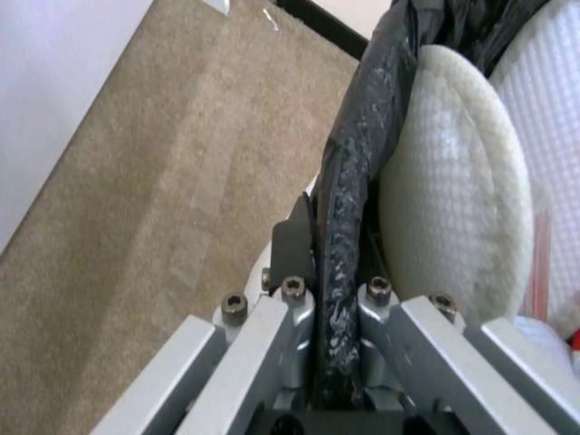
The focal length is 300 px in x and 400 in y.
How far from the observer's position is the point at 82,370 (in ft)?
1.264

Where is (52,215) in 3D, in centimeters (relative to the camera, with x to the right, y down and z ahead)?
(-34.2, -0.2, 42.9)

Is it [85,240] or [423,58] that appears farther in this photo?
[85,240]

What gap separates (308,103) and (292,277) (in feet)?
2.097

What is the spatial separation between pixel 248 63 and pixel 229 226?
0.309 meters

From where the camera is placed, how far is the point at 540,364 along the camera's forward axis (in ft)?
0.226

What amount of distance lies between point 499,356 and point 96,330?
0.466 m

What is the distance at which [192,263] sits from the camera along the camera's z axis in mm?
481

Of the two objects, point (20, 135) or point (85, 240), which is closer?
point (20, 135)

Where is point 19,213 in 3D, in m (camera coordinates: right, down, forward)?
(-0.360, -0.004, 0.395)

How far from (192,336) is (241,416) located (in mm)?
24

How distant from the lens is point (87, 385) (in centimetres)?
38.2

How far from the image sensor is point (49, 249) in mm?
414

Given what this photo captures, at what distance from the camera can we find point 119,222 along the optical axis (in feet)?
1.506

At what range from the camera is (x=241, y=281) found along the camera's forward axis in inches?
19.72

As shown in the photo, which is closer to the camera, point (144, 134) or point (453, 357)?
point (453, 357)

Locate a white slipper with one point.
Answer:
[453,205]

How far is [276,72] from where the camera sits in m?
0.691
